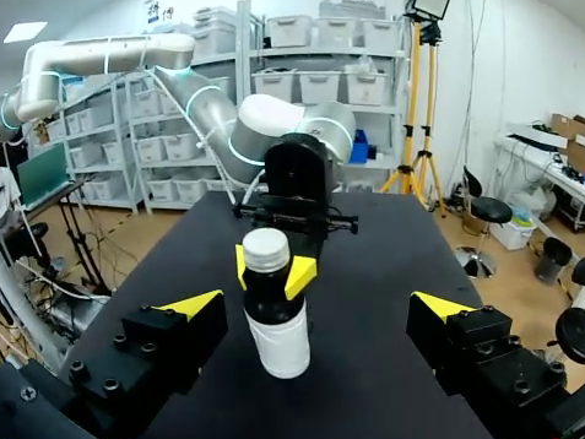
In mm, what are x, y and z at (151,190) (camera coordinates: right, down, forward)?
(-1365, -258, 2217)

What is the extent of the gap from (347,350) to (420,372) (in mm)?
106

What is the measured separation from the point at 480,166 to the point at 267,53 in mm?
2254

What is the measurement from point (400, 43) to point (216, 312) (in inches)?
75.77

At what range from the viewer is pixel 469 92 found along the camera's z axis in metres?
1.770

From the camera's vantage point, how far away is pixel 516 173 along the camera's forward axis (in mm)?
1891

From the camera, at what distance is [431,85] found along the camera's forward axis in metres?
1.542

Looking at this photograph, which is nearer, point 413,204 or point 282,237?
point 282,237

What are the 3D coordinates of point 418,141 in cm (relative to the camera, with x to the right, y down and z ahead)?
(107.6, -66.8, 196.0)

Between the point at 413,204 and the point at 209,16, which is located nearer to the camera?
the point at 413,204

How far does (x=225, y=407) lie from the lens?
0.249m

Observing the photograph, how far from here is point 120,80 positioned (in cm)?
175.5

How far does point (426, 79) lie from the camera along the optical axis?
68.24 inches

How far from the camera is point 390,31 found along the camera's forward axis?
1.320 m

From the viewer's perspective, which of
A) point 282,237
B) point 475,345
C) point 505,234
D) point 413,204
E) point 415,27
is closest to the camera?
point 475,345

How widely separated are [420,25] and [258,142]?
1523 mm

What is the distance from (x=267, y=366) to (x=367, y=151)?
1721mm

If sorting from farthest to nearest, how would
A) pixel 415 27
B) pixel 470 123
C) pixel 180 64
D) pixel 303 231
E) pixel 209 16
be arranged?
pixel 470 123
pixel 209 16
pixel 415 27
pixel 180 64
pixel 303 231

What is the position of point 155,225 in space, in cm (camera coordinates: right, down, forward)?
(-122.8, 6.0, 207.6)

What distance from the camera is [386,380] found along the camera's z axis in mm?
266

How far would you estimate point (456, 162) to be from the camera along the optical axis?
6.993ft

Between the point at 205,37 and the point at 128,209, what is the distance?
1.883 m

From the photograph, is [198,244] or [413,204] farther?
[413,204]
